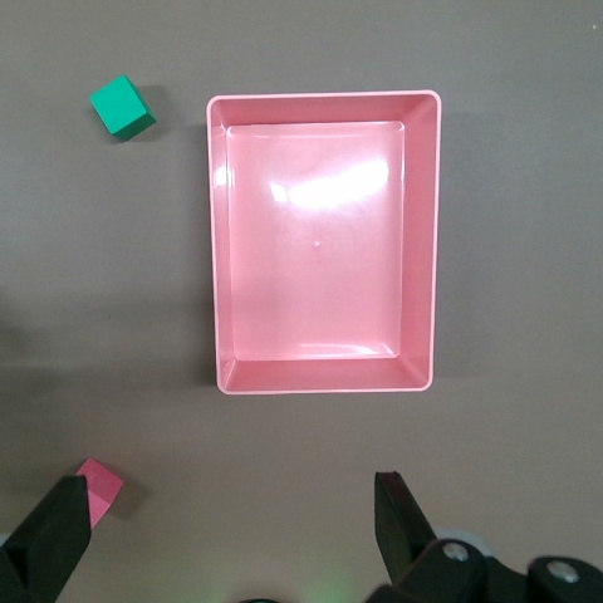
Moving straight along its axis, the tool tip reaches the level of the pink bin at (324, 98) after 37 cm.
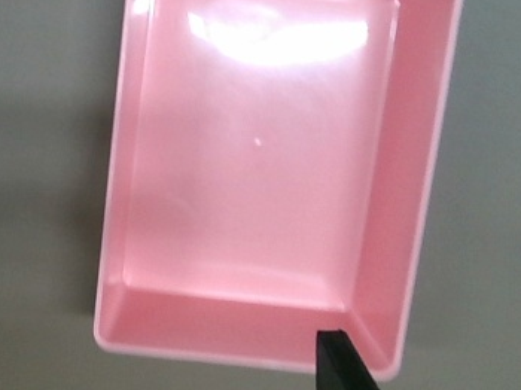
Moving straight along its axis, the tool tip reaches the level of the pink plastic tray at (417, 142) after 29 cm.
